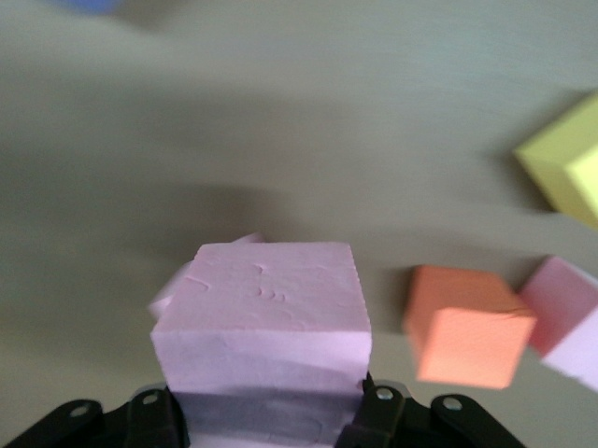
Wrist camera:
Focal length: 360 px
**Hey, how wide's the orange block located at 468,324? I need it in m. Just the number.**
0.089

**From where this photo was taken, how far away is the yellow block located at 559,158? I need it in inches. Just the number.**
8.1

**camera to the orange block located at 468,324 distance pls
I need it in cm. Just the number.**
23.1

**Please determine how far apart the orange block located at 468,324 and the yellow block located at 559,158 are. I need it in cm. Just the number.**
11.3

